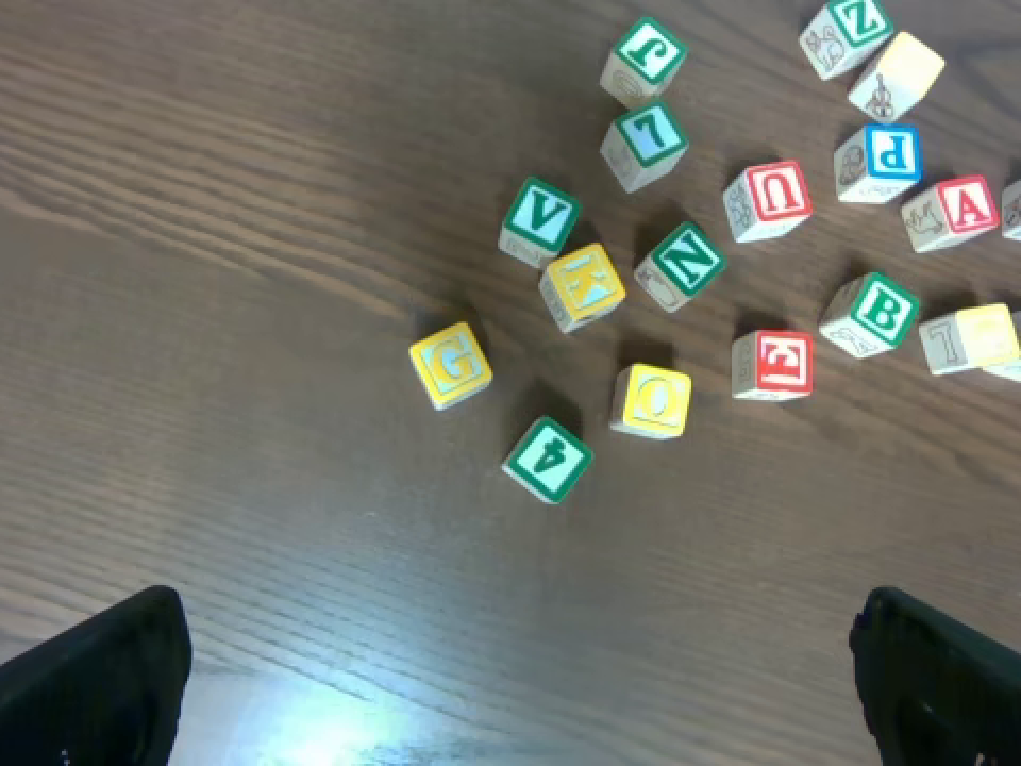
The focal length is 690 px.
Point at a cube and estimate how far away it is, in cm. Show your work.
Location: (452, 364)
Edges: (436, 335), (466, 396)
Apparent size = √((466 - 436)² + (396 - 335)²) = 68 px
Real size ≈ 3.2 cm
Distance from the camera = focal length × real size / apparent size = 690 × 3.2 / 68 = 32.5 cm
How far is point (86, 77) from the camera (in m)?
0.35
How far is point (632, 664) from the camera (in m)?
0.34
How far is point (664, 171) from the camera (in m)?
0.37
